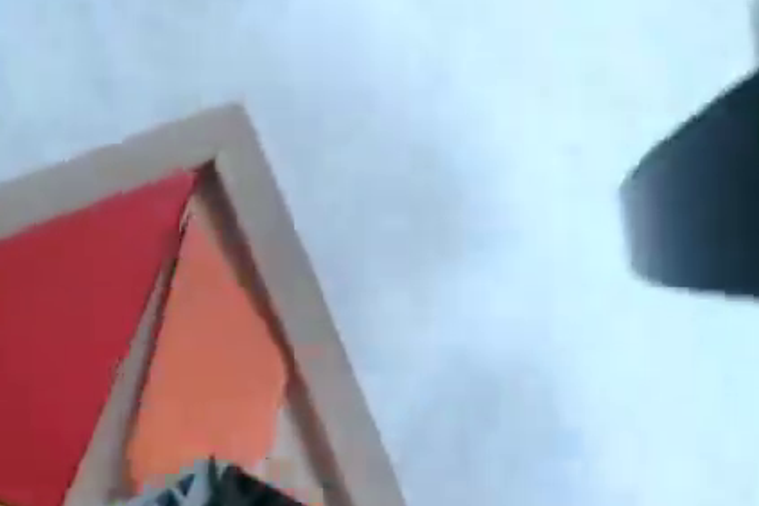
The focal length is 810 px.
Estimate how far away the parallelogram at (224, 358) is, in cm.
14.7
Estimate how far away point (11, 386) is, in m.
0.14
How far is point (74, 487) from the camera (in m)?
0.14
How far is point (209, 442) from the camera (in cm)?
14.5
